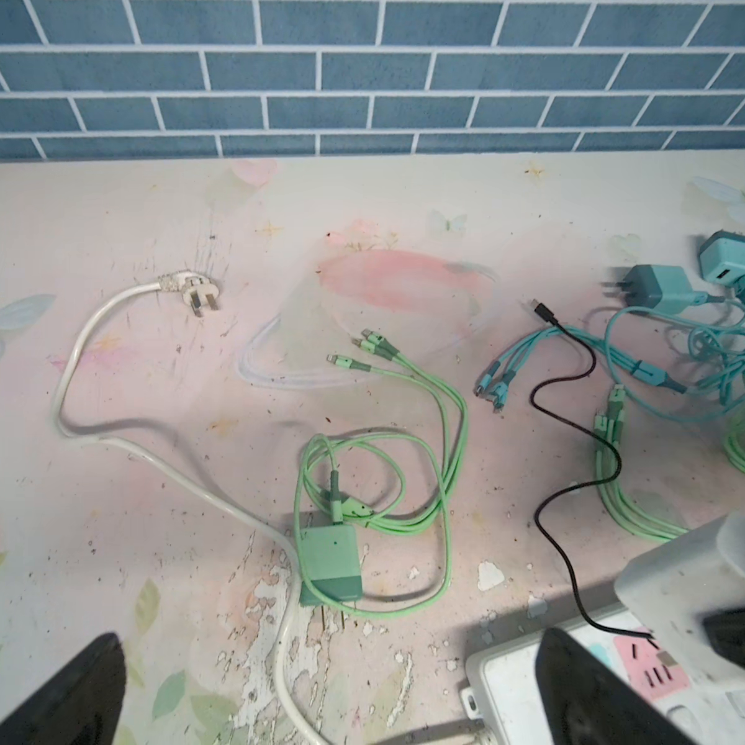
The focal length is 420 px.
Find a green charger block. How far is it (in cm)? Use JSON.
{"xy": [328, 544], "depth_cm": 28.1}
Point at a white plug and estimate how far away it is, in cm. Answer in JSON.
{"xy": [200, 293], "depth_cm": 39.1}
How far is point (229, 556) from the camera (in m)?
0.303
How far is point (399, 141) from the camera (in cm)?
53.6
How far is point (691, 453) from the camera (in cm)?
34.8
